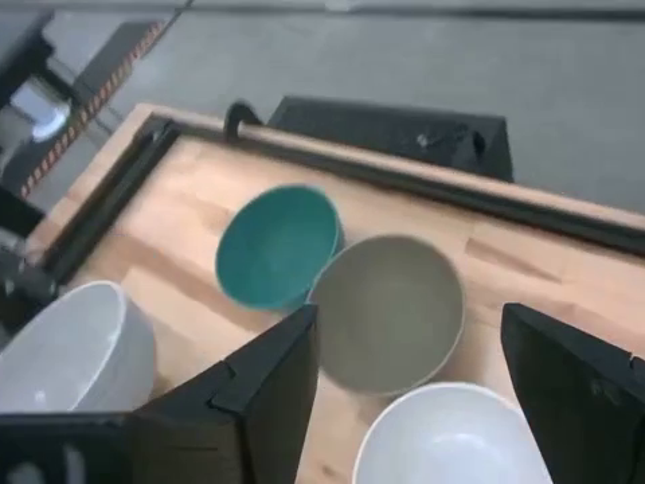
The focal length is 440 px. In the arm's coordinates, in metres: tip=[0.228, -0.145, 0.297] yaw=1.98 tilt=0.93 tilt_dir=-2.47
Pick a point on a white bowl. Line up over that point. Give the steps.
White bowl: at (450, 436)
Where the gripper would land: (498, 438)
Error right in the picture ≈ -0.039 m
Error up in the picture ≈ 0.004 m
Picture right, in the arm's axes = (cos(yaw), sin(yaw)) = (cos(1.98), sin(1.98)) = (-0.398, 0.917)
Picture up, in the arm's axes = (-sin(yaw), cos(yaw)) = (-0.917, -0.398)
Move = error right × picture right + error up × picture up = -0.039 × (-0.398, 0.917) + 0.004 × (-0.917, -0.398) = (0.012, -0.037) m
New position = tip + move = (0.228, -0.145) + (0.012, -0.037) = (0.240, -0.182) m
Length of the move = √(0.012² + (-0.037)²) = 0.039 m
Lined up before the move (within 0.02 m)? 0.039 ≥ 0.02, so no
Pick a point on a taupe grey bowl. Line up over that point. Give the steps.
Taupe grey bowl: at (387, 293)
Where the gripper would land: (498, 438)
Error right in the picture ≈ -0.089 m
Error up in the picture ≈ 0.137 m
Picture right, in the arm's axes = (cos(yaw), sin(yaw)) = (cos(1.98), sin(1.98)) = (-0.398, 0.917)
Picture up, in the arm's axes = (-sin(yaw), cos(yaw)) = (-0.917, -0.398)
Move = error right × picture right + error up × picture up = -0.089 × (-0.398, 0.917) + 0.137 × (-0.917, -0.398) = (-0.090, -0.136) m
New position = tip + move = (0.228, -0.145) + (-0.090, -0.136) = (0.138, -0.281) m
Length of the move = √((-0.090)² + (-0.136)²) = 0.163 m
Lined up before the move (within 0.02 m)? 0.163 ≥ 0.02, so no
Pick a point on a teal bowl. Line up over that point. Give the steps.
Teal bowl: at (280, 242)
Where the gripper would land: (498, 438)
Error right in the picture ≈ -0.226 m
Error up in the picture ≈ 0.226 m
Picture right, in the arm's axes = (cos(yaw), sin(yaw)) = (cos(1.98), sin(1.98)) = (-0.398, 0.917)
Picture up, in the arm's axes = (-sin(yaw), cos(yaw)) = (-0.917, -0.398)
Move = error right × picture right + error up × picture up = -0.226 × (-0.398, 0.917) + 0.226 × (-0.917, -0.398) = (-0.117, -0.297) m
New position = tip + move = (0.228, -0.145) + (-0.117, -0.297) = (0.111, -0.442) m
Length of the move = √((-0.117)² + (-0.297)²) = 0.319 m
Lined up before the move (within 0.02 m)? 0.319 ≥ 0.02, so no
